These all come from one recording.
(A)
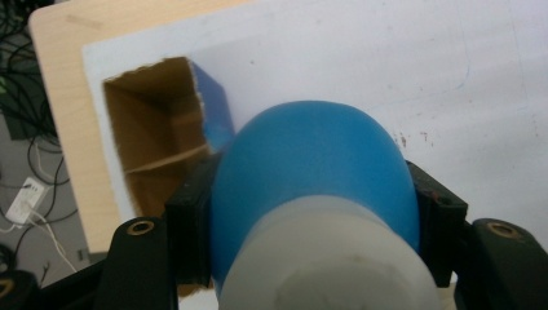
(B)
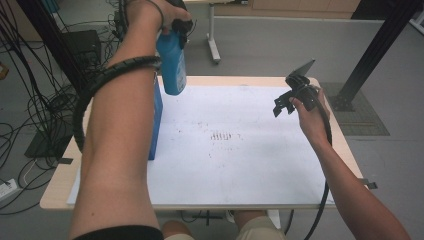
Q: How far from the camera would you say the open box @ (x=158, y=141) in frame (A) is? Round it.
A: 39 cm.
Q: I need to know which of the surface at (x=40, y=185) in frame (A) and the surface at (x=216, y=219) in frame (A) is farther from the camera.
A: The surface at (x=40, y=185) in frame (A).
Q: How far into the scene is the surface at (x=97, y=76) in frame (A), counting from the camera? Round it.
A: 46 cm.
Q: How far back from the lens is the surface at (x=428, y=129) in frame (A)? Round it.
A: 44 cm.
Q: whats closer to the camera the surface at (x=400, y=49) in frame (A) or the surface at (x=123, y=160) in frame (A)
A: The surface at (x=123, y=160) in frame (A).
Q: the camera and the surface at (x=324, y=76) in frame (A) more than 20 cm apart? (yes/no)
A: Yes.
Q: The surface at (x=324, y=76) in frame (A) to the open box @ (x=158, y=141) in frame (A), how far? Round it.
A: 27 cm.
